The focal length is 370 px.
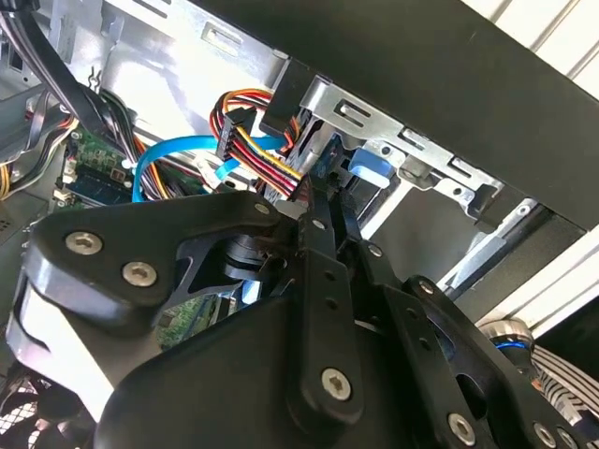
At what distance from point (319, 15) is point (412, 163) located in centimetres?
7.2

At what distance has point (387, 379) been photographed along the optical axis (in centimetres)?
8.2

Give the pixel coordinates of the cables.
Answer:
(264, 156)

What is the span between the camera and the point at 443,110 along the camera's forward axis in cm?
11.7

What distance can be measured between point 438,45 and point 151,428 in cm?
11.5

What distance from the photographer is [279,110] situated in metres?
0.124

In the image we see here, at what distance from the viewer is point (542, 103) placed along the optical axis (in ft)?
0.377

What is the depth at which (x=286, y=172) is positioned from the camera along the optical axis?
0.527 feet

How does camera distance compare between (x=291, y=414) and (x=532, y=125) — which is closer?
(x=291, y=414)

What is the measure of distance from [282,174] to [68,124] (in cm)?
20.0

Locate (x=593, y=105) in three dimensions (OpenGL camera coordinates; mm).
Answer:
(93, 37, -115)

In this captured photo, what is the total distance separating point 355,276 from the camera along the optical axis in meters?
0.122

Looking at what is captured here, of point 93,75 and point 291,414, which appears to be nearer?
point 291,414

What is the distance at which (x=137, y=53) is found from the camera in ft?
0.895

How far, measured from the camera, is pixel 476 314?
0.554 ft

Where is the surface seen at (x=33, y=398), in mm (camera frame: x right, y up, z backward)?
(-238, -158, -329)

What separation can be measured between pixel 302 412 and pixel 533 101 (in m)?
0.114

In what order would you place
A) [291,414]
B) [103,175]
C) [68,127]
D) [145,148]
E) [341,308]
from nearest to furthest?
[291,414] < [341,308] < [145,148] < [68,127] < [103,175]
